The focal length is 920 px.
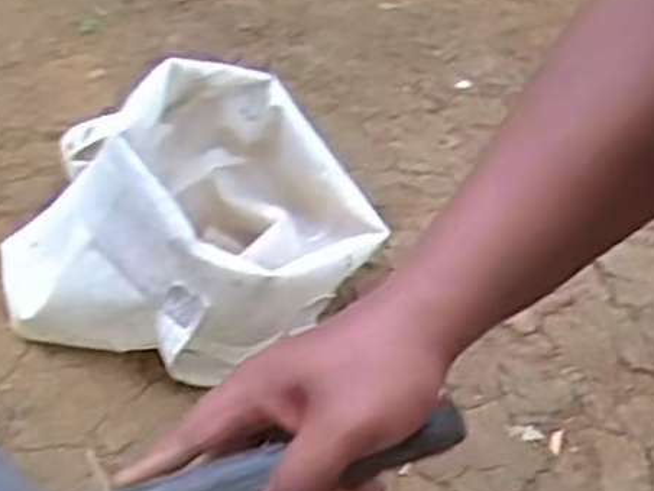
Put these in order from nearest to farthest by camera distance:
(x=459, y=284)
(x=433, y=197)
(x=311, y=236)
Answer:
(x=459, y=284), (x=311, y=236), (x=433, y=197)

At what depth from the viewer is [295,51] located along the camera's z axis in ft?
3.468

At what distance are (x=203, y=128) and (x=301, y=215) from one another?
0.101 metres

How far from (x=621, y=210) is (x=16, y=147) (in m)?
0.598

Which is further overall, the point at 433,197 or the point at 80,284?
the point at 433,197

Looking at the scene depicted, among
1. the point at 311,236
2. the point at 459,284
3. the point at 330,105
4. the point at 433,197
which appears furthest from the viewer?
the point at 330,105

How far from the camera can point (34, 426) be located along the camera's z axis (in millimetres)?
587

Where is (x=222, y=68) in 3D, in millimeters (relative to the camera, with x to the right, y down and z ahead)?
(-76, -127, 676)

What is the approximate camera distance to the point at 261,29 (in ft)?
3.600

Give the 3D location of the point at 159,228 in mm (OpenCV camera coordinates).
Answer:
(-100, -10, 549)

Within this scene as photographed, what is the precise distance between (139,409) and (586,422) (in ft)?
1.019

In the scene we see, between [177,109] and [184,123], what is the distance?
14 millimetres

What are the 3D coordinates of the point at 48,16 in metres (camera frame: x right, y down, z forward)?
(-0.319, -0.261, 1.061)

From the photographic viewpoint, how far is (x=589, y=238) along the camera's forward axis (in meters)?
0.429

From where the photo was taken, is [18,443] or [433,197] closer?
[18,443]

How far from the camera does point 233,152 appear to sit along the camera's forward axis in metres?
0.736

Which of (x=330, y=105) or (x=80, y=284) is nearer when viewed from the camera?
(x=80, y=284)

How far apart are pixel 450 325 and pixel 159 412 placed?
0.265 meters

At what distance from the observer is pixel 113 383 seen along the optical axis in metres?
0.617

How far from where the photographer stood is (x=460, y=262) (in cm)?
41.0

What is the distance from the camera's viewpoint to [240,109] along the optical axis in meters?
0.707

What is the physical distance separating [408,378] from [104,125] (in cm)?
39.0

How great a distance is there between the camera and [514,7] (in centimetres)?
123.2
